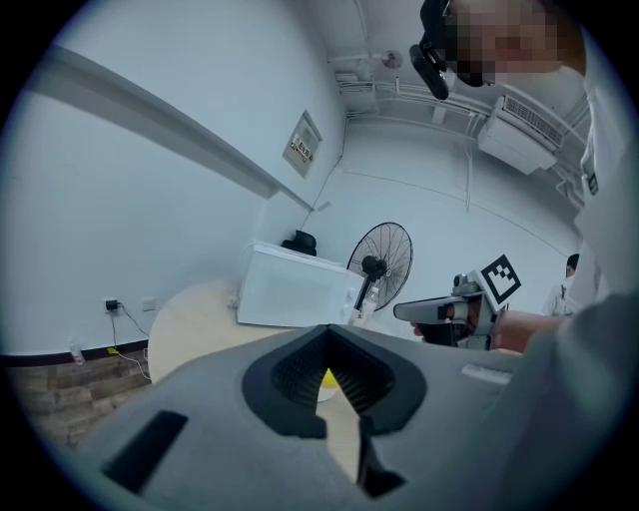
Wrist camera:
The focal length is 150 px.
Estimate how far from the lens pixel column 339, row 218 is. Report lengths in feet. 6.0
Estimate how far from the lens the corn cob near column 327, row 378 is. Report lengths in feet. 1.0
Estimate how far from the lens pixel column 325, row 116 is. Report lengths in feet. 4.5
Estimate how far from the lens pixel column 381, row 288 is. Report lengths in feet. 4.1
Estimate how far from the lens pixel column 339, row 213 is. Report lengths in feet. 6.1
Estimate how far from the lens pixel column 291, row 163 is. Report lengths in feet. 4.2
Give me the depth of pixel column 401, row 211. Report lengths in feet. 5.3
